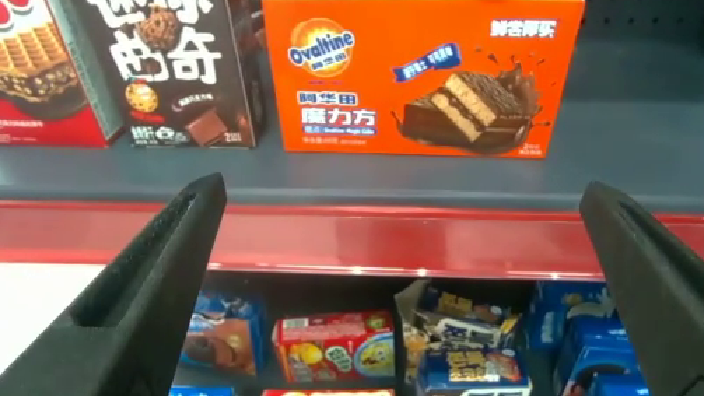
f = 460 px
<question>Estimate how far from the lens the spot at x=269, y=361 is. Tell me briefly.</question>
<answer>Estimated at 61.8 centimetres.</answer>
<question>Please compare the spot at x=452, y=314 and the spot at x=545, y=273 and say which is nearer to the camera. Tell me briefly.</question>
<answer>Going with the spot at x=545, y=273.</answer>
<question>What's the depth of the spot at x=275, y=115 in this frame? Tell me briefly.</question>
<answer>That's 34.1 centimetres.</answer>
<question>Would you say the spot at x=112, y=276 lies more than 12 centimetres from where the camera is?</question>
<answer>nope</answer>
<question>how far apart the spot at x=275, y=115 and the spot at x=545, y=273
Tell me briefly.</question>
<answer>Around 21.3 centimetres.</answer>
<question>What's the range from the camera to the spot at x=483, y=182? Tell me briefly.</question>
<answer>I'd say 27.1 centimetres.</answer>
